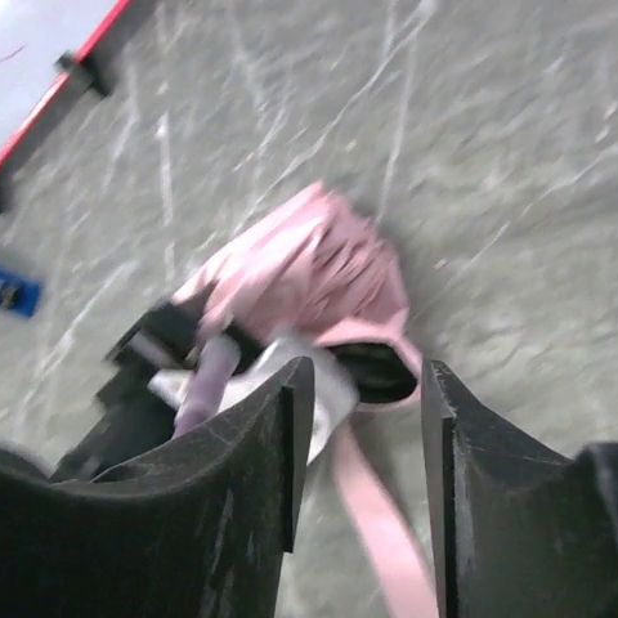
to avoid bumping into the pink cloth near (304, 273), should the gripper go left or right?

right

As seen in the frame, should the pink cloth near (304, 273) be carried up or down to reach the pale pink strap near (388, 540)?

down

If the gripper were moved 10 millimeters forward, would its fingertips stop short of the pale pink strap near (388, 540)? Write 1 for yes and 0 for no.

1

